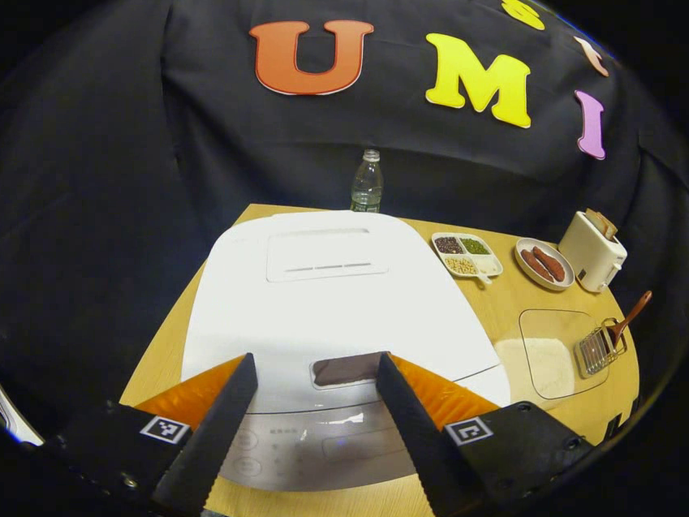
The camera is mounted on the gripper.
1. Distance of the spot at (121, 236) from the lens?
A) 0.214 m
B) 0.437 m
B)
2. From where this photo was taken, how far away is the spot at (333, 133)?
A) 0.246 m
B) 0.538 m
B)
3. Tell me the distance from the viewpoint to the spot at (417, 394).
A) 0.102 m
B) 0.049 m
C) 0.023 m
A)
4. How far is the spot at (121, 236) located from the spot at (417, 394)?
A) 0.663 m
B) 1.150 m
A)
5. From the camera's point of view, which is nearer: the spot at (366, 191) or the spot at (294, 422)?
A) the spot at (294, 422)
B) the spot at (366, 191)
A)
6. From where this photo was taken, how far away is the spot at (215, 144)?
A) 0.531 m
B) 0.250 m
C) 0.364 m
A)
7. How much distance separates the camera from the spot at (296, 133)?
A) 0.277 m
B) 0.532 m
C) 1.022 m
B)
